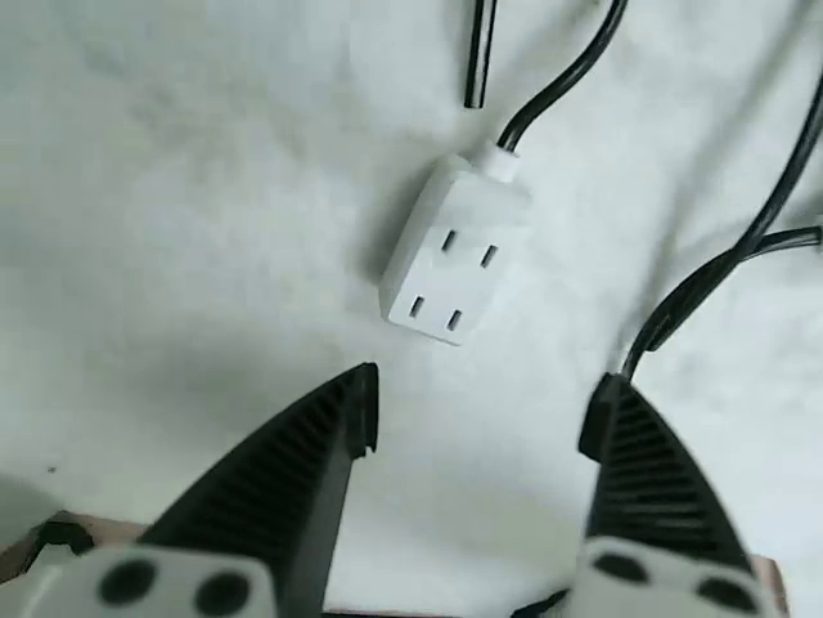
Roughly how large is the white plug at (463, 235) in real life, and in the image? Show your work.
Actual size ≈ 5.6 cm
Edge pixels: (416, 330), (506, 151)
Size in pixels = √((506 - 416)² + (330 - 151)²) = 200 px
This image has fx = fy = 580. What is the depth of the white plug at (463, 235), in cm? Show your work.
Depth = focal length · actual size / size in pixels = 580 · 5.6 / 200 = 16.2 cm
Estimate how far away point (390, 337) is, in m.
0.199
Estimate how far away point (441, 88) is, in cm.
15.6
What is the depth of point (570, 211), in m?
0.174
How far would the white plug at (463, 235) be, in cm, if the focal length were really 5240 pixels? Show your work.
Depth = focal length · actual size / size in pixels = 5240 · 5.6 / 200 = 146.7 cm
